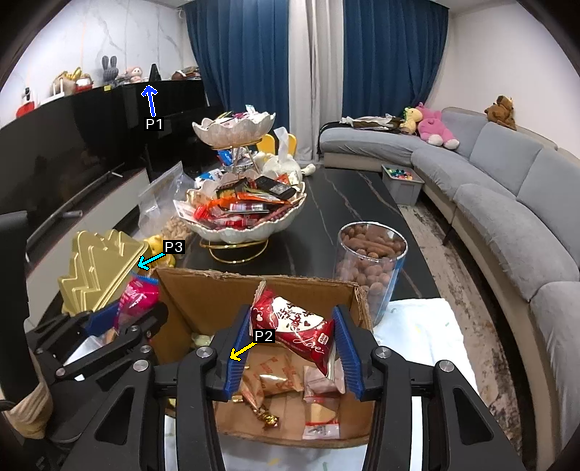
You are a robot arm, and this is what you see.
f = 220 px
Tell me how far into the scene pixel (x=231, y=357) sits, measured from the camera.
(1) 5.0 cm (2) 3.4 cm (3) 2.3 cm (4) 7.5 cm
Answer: 4
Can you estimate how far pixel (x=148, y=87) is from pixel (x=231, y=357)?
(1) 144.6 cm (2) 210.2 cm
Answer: 2
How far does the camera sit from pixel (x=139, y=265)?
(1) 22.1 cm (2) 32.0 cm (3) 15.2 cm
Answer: 2
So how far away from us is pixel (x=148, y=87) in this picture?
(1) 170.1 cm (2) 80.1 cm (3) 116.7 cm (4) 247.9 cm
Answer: 3
